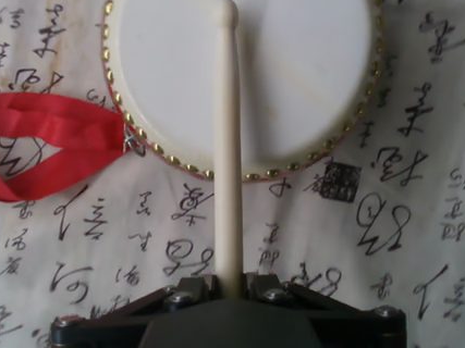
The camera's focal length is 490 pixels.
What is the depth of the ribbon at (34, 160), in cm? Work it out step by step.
True span ~ 8.3 cm
Endpoints: (34, 94), (34, 199)
Apparent span = 199 - 94 = 105 px
Depth = focal length * true span / apparent span = 490 * 8.3 / 105 = 38.7 cm
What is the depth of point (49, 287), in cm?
41.4
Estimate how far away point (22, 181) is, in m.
0.398
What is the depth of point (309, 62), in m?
0.276
